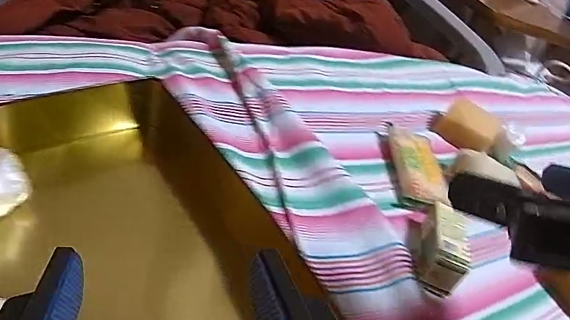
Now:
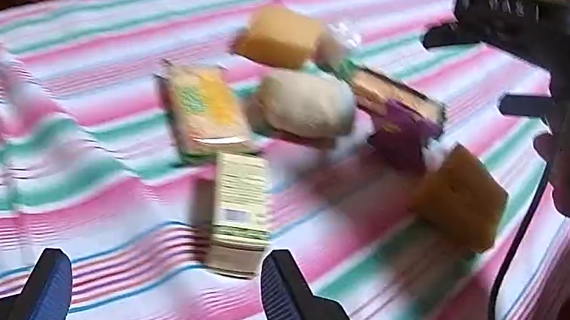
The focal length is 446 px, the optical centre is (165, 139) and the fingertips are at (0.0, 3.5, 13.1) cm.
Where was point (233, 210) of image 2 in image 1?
[448, 241]
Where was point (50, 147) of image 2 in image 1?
[309, 167]
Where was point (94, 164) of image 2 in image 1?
[344, 188]
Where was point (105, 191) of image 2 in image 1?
[352, 210]
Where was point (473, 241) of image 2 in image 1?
out of view
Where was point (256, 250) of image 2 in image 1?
[460, 273]
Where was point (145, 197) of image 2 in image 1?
[381, 221]
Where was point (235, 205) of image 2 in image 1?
[449, 239]
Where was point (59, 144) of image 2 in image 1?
[317, 166]
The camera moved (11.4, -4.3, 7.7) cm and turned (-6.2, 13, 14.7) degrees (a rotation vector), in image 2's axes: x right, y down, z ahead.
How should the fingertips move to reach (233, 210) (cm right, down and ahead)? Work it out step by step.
In image 1: (448, 241)
Lens distortion: too large to triangulate
Depth by eye ≈ 24.5 cm
Right of the camera = (x - centre x) * depth / focal length = (233 - 165) * 24.5 / 446 = 3.7 cm
Down from the camera = (y - centre y) * depth / focal length = (210 - 139) * 24.5 / 446 = 3.9 cm
Offset = (right, down, depth) - fingertips = (3.7, 3.9, 24.5) - (0.0, 3.5, 13.1) = (3.7, 0.4, 11.4) cm
Would the fingertips close on that exact spot? no
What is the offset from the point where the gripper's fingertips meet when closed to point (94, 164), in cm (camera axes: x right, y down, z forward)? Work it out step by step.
In image 1: (344, 188)
Lens distortion: too large to triangulate
Depth by eye ≈ 28.7 cm
Right of the camera = (x - centre x) * depth / focal length = (94 - 165) * 28.7 / 446 = -4.6 cm
Down from the camera = (y - centre y) * depth / focal length = (164 - 139) * 28.7 / 446 = 1.6 cm
Offset = (right, down, depth) - fingertips = (-4.6, 1.6, 28.7) - (0.0, 3.5, 13.1) = (-4.6, -1.9, 15.6) cm
Would the fingertips close on that exact spot? no
